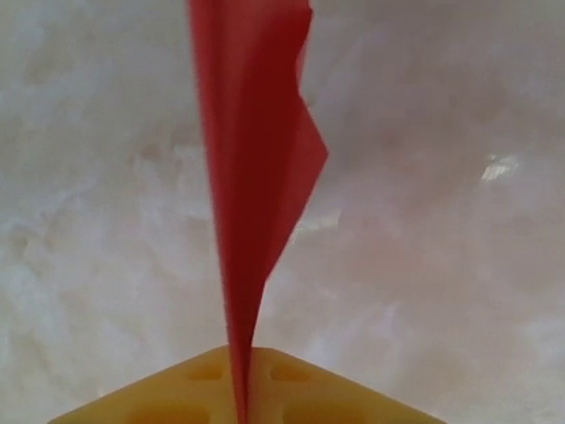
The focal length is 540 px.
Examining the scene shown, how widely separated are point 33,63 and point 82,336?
5.22 inches

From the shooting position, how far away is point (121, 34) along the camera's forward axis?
0.718 feet

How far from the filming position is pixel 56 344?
0.856ft

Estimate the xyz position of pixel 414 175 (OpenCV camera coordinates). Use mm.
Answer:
(43, -12, 177)

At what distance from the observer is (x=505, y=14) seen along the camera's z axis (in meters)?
0.159

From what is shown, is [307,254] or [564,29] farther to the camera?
[307,254]

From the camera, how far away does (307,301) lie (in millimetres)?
200

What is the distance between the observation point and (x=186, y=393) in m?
0.073

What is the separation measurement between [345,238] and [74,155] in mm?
133

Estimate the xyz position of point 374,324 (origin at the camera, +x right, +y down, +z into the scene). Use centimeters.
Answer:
(3.1, 3.9, 19.1)

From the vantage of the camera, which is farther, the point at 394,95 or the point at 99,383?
the point at 99,383

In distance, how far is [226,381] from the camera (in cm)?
7.9

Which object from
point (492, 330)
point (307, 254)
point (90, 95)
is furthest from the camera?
point (90, 95)

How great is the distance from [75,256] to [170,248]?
57 mm

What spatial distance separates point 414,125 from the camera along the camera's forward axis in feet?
0.574

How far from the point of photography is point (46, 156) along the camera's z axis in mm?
247

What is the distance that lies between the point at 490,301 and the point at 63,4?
21.2cm

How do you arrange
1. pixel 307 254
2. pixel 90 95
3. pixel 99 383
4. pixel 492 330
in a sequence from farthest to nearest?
pixel 99 383 > pixel 90 95 > pixel 307 254 > pixel 492 330

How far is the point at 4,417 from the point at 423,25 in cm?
28.6

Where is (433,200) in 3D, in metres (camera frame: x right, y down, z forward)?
(0.049, -0.004, 0.176)

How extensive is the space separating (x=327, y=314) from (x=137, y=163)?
0.101 meters

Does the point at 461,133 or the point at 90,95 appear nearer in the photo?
the point at 461,133

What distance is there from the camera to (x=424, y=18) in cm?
16.9
